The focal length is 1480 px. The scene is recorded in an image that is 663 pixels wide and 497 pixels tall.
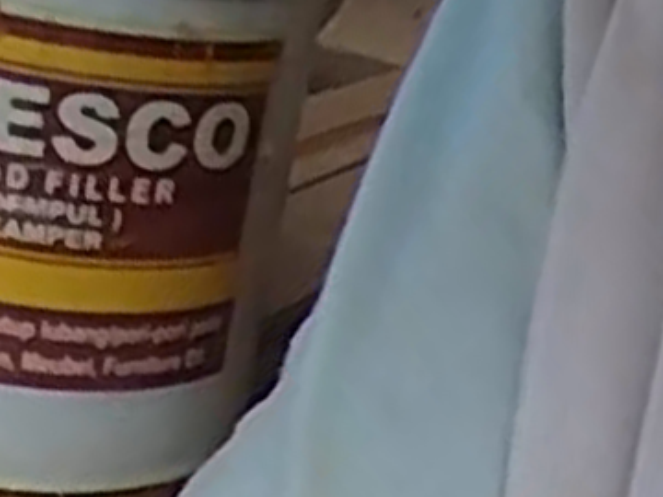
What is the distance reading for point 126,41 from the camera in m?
0.46

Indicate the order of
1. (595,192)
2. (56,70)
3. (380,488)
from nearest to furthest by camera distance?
(595,192)
(380,488)
(56,70)

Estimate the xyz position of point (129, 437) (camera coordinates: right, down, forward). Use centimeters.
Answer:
(-7.0, 6.6, 51.4)

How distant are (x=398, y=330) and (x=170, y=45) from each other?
0.22 metres

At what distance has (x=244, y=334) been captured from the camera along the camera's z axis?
1.763 ft

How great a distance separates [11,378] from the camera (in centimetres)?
48.8

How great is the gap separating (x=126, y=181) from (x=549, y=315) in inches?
9.72

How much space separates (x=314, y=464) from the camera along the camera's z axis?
0.27 m

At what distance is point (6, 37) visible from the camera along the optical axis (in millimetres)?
453

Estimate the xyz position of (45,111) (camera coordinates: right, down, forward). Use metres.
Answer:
(-0.088, -0.042, 0.457)

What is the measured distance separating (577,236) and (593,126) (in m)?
0.02

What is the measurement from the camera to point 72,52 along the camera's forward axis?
452mm

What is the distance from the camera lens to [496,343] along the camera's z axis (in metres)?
0.26

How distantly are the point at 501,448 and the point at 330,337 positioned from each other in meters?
0.04

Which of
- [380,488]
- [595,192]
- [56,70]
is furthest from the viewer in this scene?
[56,70]

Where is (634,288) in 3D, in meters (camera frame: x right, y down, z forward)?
(0.049, 0.006, 0.240)

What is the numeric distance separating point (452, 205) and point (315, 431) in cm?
4.9

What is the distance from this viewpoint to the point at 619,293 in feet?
0.80

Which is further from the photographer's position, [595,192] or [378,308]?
[378,308]

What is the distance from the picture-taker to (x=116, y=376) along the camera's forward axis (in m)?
0.50

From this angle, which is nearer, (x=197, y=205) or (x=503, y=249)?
(x=503, y=249)

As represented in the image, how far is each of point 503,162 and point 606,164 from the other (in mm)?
26

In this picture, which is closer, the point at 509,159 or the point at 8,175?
the point at 509,159
